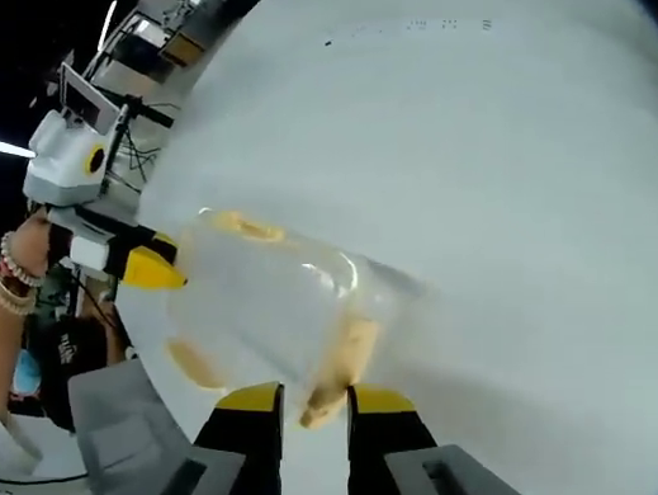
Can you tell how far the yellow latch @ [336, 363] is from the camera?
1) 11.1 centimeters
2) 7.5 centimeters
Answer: 1) 11.1 centimeters
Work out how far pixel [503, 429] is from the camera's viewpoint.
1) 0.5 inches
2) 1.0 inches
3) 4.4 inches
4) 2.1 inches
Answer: 3) 4.4 inches
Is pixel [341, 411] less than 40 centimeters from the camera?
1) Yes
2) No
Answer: 1) Yes
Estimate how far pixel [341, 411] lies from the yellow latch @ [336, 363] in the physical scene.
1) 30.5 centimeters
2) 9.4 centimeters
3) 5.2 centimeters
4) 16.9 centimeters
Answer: 2) 9.4 centimeters
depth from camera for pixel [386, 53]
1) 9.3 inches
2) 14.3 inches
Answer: 1) 9.3 inches
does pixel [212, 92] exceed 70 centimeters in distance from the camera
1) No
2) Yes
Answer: 1) No
